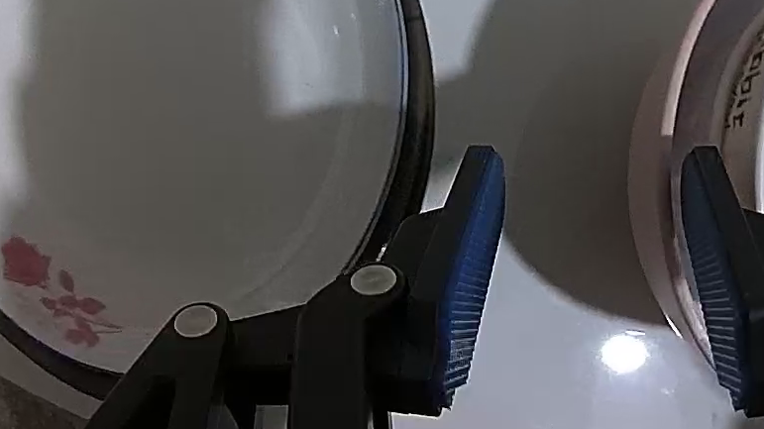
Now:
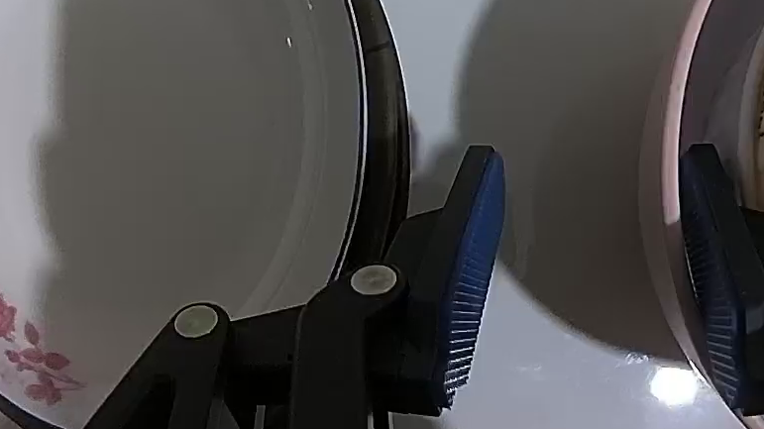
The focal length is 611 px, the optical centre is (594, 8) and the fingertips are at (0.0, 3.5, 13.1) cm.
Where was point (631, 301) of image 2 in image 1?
[618, 270]
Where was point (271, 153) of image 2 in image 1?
[304, 114]
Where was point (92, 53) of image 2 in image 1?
[128, 11]
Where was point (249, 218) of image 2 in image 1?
[281, 175]
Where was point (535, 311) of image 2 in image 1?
[528, 275]
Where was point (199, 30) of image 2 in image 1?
out of view
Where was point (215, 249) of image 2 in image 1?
[247, 204]
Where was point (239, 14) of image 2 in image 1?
out of view
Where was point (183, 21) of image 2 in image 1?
out of view
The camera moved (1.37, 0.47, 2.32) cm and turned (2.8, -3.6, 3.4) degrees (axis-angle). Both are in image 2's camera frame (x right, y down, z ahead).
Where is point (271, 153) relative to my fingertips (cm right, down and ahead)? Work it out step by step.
Match in image 1: (304, 114)
Lens distortion: too large to triangulate
Estimated depth ~ 14.9 cm
Right of the camera ~ -9.0 cm
Down from the camera ~ 4.0 cm
From the fingertips = (right, down, depth) - fingertips = (-9.0, 4.0, 14.9) - (0.0, 3.5, 13.1) = (-9.0, 0.5, 1.8) cm
Between the fingers? no
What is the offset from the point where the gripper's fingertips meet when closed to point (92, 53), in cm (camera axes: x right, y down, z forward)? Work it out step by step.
Match in image 1: (128, 11)
Lens distortion: too large to triangulate
Estimated depth ~ 14.3 cm
Right of the camera ~ -15.7 cm
Down from the camera ~ 1.4 cm
From the fingertips = (right, down, depth) - fingertips = (-15.7, 1.4, 14.3) - (0.0, 3.5, 13.1) = (-15.7, -2.1, 1.2) cm
Between the fingers? no
